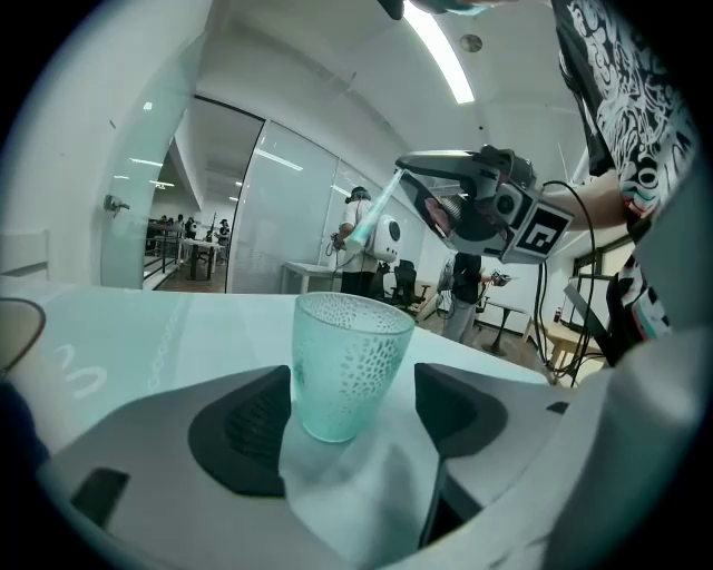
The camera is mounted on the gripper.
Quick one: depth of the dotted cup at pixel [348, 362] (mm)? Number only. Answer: 77
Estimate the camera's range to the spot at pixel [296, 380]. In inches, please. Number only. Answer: 3.6
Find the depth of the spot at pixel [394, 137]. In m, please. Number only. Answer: 2.614
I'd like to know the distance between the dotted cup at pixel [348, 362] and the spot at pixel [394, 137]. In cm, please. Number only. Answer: 389.6
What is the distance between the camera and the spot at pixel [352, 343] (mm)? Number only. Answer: 75
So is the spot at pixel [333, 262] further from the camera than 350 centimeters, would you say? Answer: Nope.
